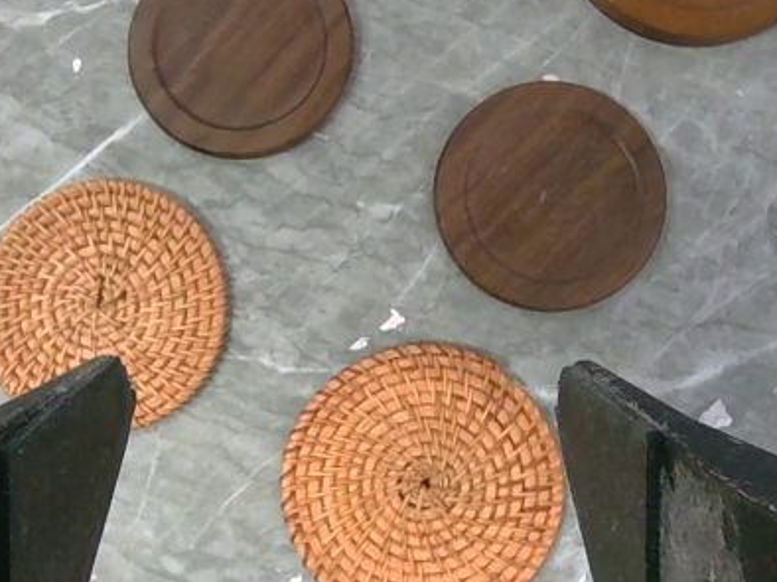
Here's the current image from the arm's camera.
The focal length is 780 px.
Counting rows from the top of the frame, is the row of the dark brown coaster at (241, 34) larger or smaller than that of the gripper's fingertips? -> The row number is smaller for the dark brown coaster at (241, 34).
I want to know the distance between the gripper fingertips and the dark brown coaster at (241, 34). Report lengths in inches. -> It measures 7.9 in.
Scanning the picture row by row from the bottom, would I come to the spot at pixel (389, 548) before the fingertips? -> Yes.
